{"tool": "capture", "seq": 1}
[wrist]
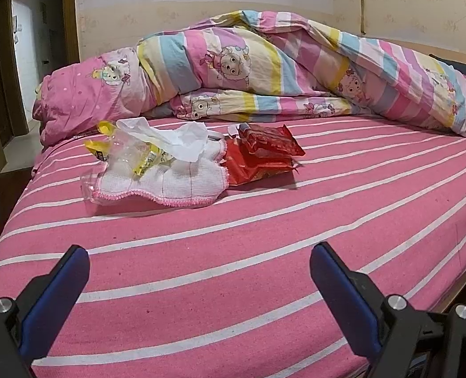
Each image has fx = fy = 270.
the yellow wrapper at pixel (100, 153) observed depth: 34.2 centimetres
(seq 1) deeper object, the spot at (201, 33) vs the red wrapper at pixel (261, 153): the spot at (201, 33)
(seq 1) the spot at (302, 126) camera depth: 69.5 centimetres
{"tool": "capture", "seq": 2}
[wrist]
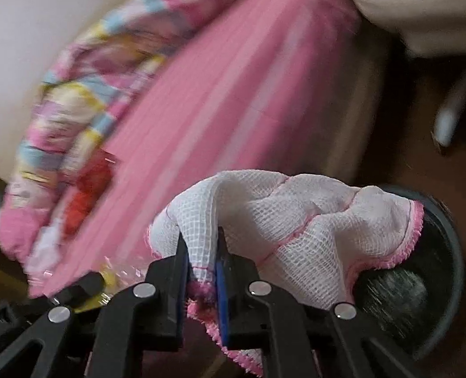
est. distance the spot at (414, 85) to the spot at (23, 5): 241.4 centimetres
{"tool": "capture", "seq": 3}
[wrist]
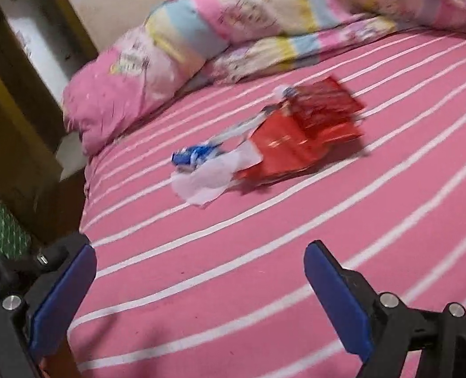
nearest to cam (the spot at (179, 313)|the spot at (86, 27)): the spot at (179, 313)
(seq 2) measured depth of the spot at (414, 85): 69.7 centimetres
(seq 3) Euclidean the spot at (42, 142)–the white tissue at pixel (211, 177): 190.0 centimetres
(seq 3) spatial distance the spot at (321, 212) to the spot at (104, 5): 164.4 centimetres
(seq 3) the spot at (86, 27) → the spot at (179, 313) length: 167.1 centimetres
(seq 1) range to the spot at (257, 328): 23.5 centimetres
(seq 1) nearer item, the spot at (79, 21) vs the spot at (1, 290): the spot at (1, 290)
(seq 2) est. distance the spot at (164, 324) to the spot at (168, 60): 92.6 centimetres
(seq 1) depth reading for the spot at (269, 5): 168.5 centimetres
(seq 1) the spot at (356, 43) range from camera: 68.1 centimetres
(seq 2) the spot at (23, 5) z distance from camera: 122.5 centimetres
